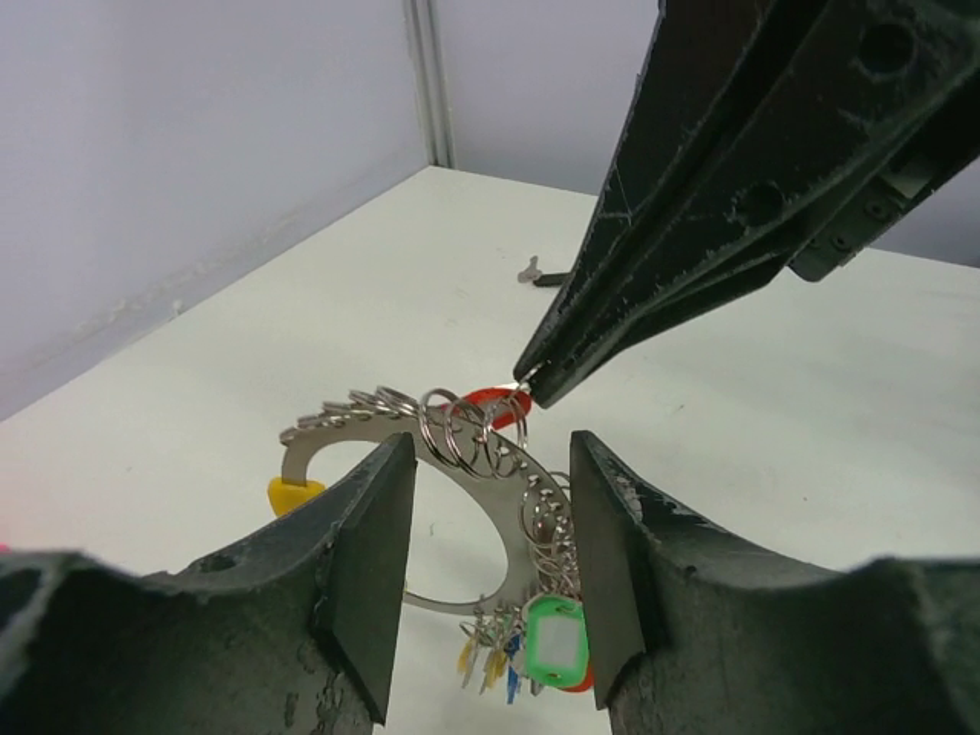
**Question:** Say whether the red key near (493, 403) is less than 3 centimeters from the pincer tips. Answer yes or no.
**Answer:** yes

